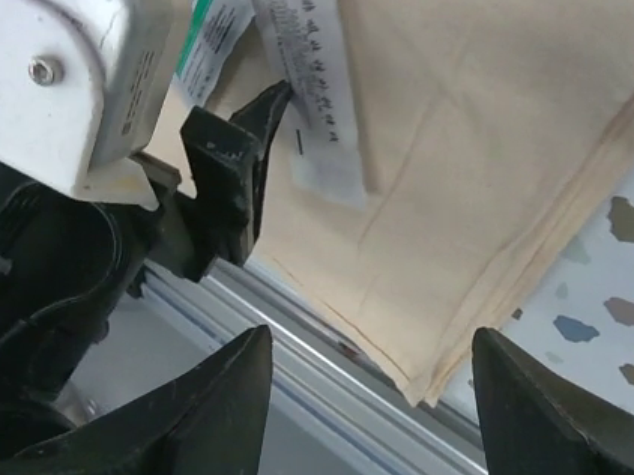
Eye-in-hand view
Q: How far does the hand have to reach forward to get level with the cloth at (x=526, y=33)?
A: About 100 millimetres
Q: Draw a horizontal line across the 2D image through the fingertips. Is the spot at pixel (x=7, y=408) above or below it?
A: Below
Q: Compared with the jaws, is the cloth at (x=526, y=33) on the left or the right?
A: Right
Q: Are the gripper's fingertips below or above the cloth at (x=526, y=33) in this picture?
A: Below
